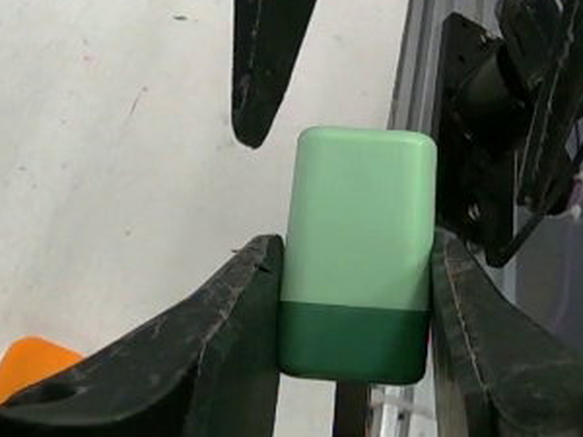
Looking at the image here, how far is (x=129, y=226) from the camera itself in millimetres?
402

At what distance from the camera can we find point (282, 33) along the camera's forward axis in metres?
0.169

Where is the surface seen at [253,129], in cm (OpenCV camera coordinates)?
(-0.8, -2.0, 16.7)

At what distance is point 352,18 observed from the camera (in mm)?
550

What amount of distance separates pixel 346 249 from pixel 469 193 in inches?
15.67

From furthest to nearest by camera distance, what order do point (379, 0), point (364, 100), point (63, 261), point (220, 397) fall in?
point (379, 0) > point (364, 100) > point (63, 261) > point (220, 397)

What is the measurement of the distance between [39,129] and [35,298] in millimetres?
90

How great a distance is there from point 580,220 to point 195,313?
0.528 metres

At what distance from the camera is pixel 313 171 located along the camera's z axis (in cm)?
13.6

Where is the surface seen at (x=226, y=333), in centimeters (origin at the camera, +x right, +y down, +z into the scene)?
(-0.8, 1.4, 9.9)

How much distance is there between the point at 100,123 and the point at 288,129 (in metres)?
0.115

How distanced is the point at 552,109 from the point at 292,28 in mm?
63

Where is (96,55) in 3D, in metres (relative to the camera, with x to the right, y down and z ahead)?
(-0.108, -0.092, 0.437)

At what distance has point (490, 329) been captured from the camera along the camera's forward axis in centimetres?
9.1

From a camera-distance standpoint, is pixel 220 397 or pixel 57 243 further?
pixel 57 243

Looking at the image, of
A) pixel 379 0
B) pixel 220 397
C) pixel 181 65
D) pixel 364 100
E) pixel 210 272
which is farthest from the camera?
pixel 379 0

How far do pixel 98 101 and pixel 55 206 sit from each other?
0.069 metres

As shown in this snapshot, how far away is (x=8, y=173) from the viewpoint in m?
0.385

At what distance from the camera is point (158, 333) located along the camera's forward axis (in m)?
0.094

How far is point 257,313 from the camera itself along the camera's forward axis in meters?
0.106

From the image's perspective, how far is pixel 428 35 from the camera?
580 mm

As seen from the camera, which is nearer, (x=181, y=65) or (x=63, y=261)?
(x=63, y=261)

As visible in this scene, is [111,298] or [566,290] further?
[566,290]
